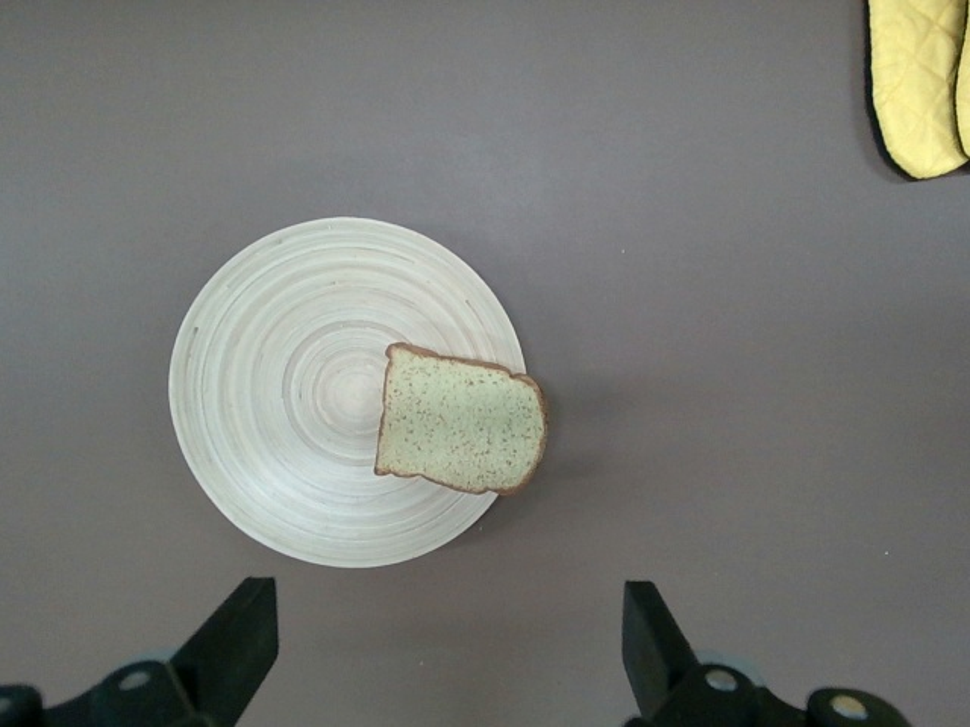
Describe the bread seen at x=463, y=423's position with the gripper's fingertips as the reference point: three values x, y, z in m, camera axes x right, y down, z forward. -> (-0.012, -0.018, 0.322)
